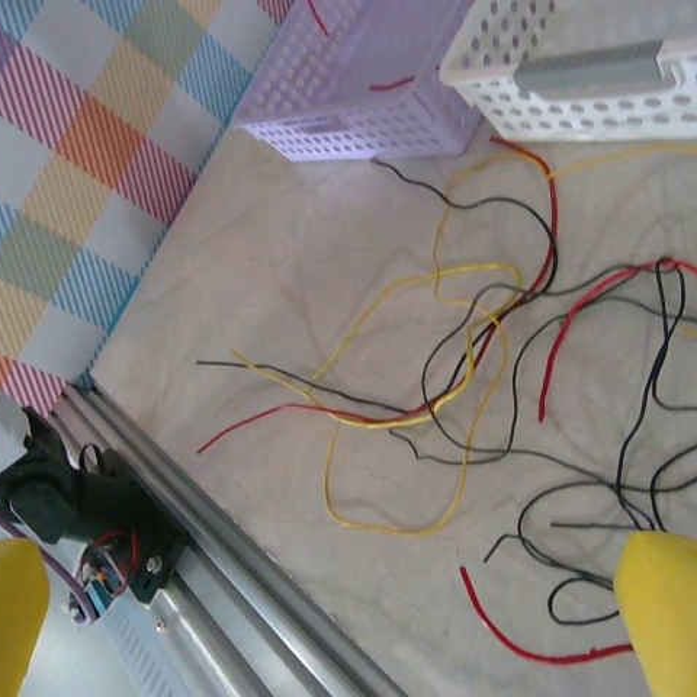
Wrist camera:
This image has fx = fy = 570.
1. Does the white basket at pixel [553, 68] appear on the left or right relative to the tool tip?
Hmm, right.
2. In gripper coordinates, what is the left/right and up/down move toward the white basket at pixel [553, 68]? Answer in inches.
Move 5 in to the right and 3 in up.
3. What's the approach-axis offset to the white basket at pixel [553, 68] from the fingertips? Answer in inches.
Approx. 11 in.
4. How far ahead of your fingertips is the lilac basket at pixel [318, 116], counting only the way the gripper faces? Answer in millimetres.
Something like 440 mm.
